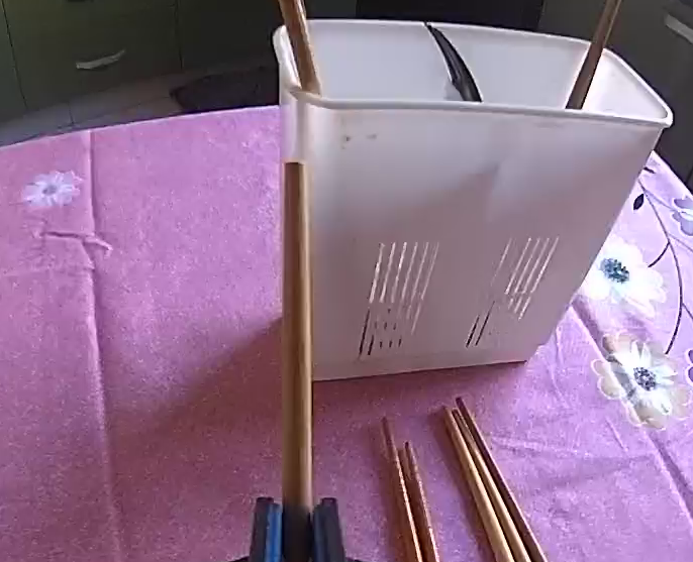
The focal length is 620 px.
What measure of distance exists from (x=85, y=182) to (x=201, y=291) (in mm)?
136

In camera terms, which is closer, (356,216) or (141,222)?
(356,216)

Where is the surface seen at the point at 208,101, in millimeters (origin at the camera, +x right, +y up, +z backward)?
(-401, 548, -1785)

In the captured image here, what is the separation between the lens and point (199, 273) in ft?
1.128

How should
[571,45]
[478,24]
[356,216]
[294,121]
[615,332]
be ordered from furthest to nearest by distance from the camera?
[478,24]
[615,332]
[571,45]
[356,216]
[294,121]

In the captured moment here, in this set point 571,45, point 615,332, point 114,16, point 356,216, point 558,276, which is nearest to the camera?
point 356,216

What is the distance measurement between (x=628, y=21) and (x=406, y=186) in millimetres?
919

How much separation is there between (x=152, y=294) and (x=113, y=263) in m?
0.036

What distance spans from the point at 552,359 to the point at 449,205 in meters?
0.146

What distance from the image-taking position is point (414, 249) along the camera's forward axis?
0.238 meters

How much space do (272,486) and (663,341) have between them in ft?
0.822

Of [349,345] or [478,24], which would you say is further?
[478,24]

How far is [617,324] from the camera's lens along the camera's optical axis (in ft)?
1.154

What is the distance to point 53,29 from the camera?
4.773 feet

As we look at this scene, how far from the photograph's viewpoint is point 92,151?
42.0 cm

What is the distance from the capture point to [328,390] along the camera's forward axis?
0.299m

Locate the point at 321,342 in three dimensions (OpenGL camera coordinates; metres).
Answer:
(-0.011, -0.027, -0.275)

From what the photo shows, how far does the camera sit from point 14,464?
0.823ft

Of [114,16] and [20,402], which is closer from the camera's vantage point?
[20,402]

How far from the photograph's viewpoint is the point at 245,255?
35.7 cm

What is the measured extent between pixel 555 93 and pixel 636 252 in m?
0.195

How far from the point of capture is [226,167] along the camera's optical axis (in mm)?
414

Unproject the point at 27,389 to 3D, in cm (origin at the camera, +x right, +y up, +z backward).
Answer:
(-16.0, -5.2, -28.0)
